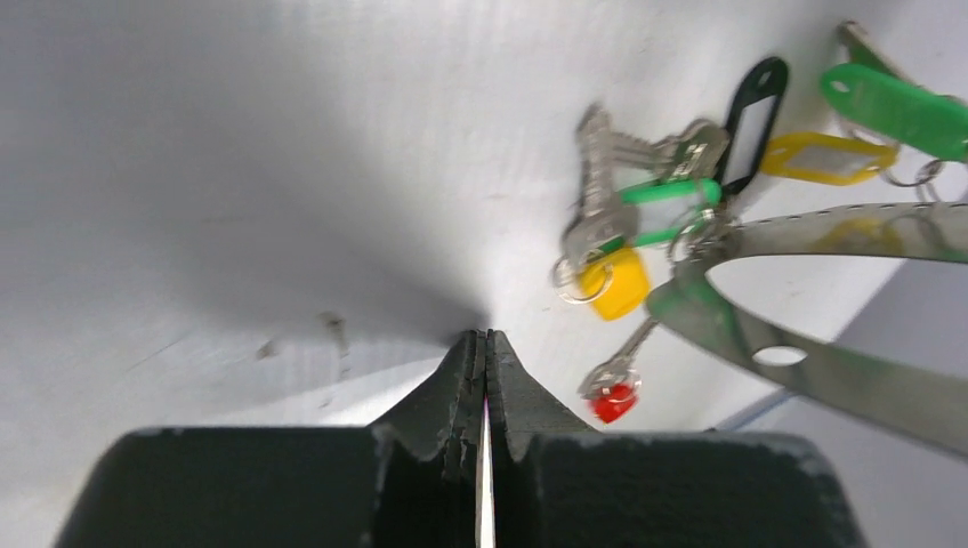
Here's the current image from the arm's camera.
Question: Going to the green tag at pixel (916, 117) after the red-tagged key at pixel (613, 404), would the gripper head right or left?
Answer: right

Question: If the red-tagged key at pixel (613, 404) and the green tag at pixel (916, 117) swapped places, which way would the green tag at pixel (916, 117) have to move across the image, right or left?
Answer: left

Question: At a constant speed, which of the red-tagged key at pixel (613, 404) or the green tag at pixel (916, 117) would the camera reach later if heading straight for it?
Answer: the red-tagged key

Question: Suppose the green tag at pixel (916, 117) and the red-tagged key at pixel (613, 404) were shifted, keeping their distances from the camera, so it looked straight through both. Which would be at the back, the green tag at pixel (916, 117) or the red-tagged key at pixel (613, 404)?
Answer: the red-tagged key

